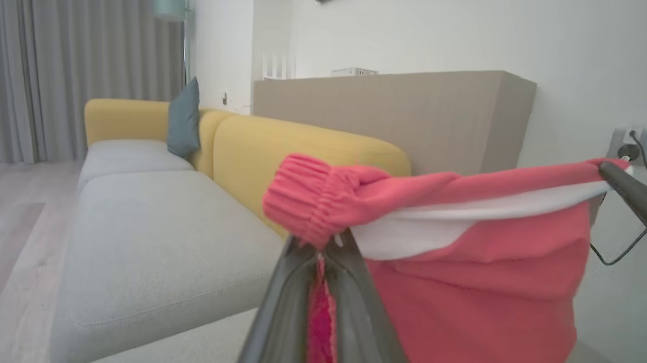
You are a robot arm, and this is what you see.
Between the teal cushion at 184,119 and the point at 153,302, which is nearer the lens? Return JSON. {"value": "point at 153,302"}
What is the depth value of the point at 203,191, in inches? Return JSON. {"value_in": 48.2}
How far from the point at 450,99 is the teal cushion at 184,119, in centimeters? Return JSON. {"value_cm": 152.9}
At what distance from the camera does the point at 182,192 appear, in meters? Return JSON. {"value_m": 1.158}
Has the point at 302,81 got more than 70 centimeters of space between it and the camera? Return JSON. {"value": true}
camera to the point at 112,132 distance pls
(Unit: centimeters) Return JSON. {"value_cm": 232.7}
